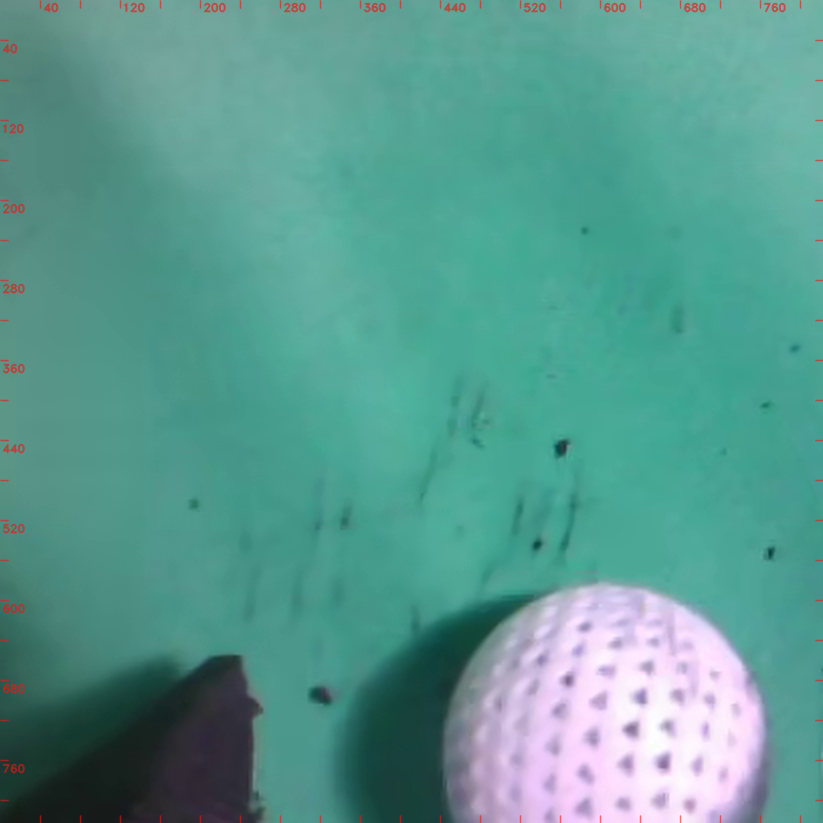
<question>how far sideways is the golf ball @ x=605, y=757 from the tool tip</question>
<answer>Right: 0.009 m.</answer>
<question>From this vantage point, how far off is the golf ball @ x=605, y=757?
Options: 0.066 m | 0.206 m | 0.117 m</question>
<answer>0.117 m</answer>
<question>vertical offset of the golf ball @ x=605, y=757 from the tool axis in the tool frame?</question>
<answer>Down: 0.009 m.</answer>
